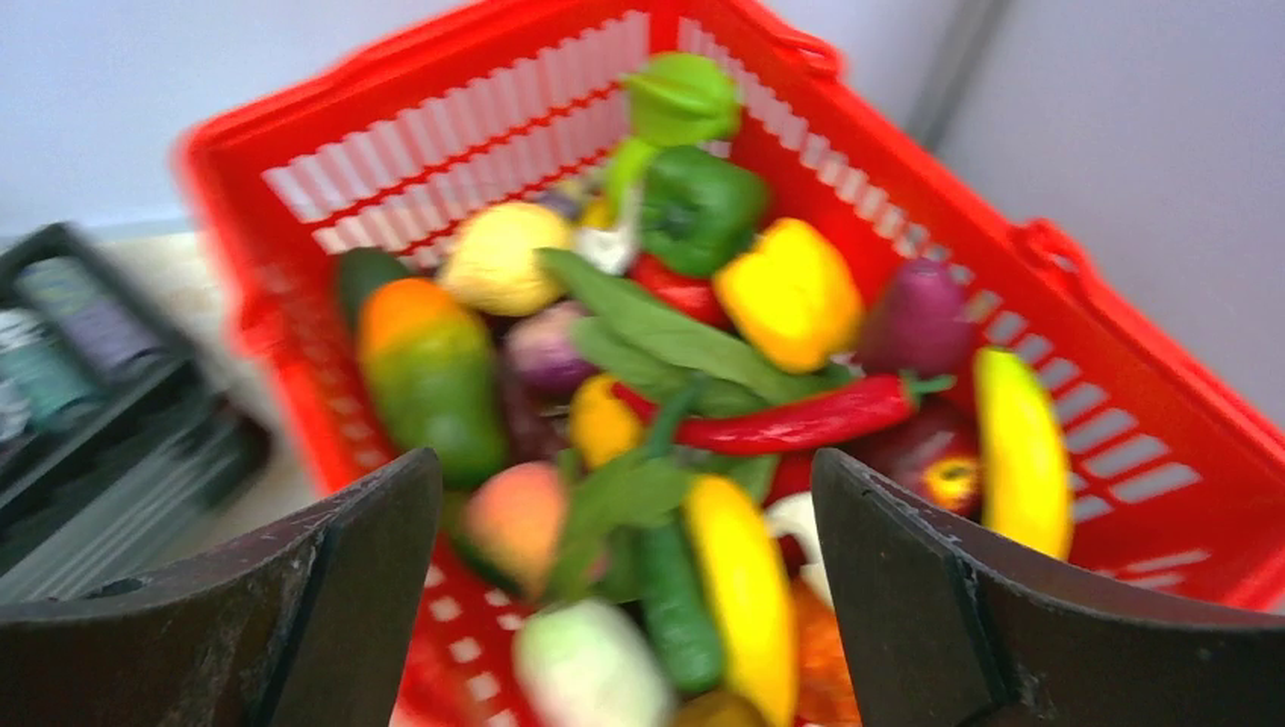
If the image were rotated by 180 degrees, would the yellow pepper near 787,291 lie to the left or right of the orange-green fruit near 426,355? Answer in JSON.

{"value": "left"}

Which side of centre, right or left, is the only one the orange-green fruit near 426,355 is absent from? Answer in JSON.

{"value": "right"}

